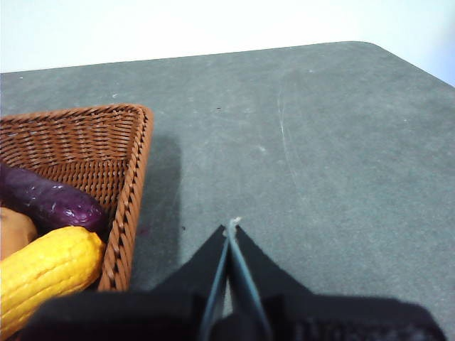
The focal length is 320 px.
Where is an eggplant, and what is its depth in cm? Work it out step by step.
Pixel: (55, 205)
Opposite edges: (39, 231), (58, 181)
Span in the image = sqrt((58 - 39)^2 + (231 - 181)^2) = 53 px
True span: about 4.1 cm
Distance from the camera = focal length * true span / span in the image = 320 * 4.1 / 53 = 24.8 cm
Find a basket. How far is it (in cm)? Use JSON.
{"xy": [94, 148], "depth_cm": 36.1}
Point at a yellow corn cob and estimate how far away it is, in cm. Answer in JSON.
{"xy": [59, 264], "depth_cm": 20.1}
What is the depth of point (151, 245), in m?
0.274
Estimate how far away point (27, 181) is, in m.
0.266
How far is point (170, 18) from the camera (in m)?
0.644
